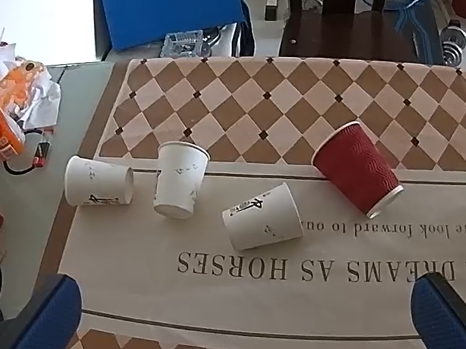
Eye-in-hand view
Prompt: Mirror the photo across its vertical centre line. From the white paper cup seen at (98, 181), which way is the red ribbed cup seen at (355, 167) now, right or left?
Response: left

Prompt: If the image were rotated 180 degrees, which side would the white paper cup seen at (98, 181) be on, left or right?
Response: right

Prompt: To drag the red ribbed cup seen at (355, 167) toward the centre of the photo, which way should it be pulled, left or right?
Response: left

